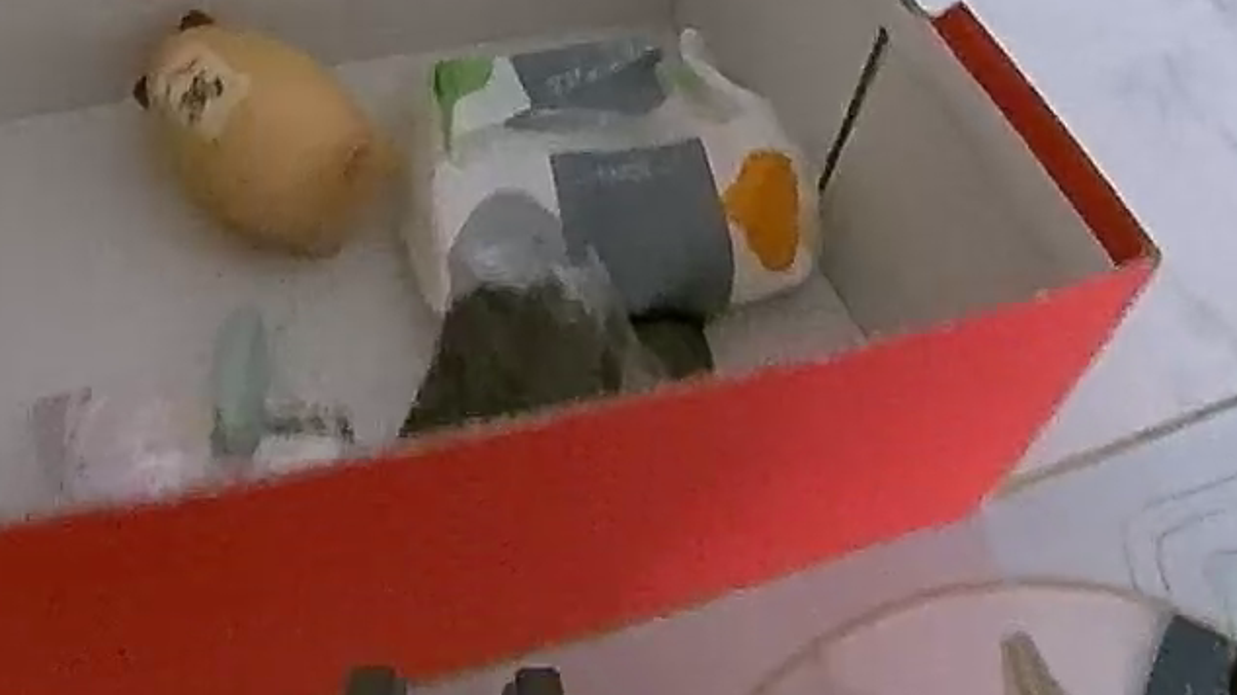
**Question:** In a left-to-right scan of the image, is the pale green tube met after or before the midpoint?
**Answer:** before

**Question:** In a per-half count of items, which half's total, left or right, does the tan bear-shaped toy add to?
**Answer:** left

**Question:** To switch this shot from landscape to portrait, suppose you rotate it a quarter turn to the right, clockwise. Would the pale green tube then sit above or below the dark leafy packet located at column 527, row 352?
**Answer:** above

**Question:** If the gripper were lined up over the tan bear-shaped toy but meant to reach the white tissue pack, which way should it shift in the image, right or left?
**Answer:** right

**Question:** To tow the small wrapped packet located at column 104, row 442 closer to the centre of the photo, which side of it should the rope be tied to, left or right?
**Answer:** right

**Question:** Which side edge of the image, right or left, would the small wrapped packet located at column 104, row 442 reach first if pushed sideways along the shortest route out?
**Answer:** left

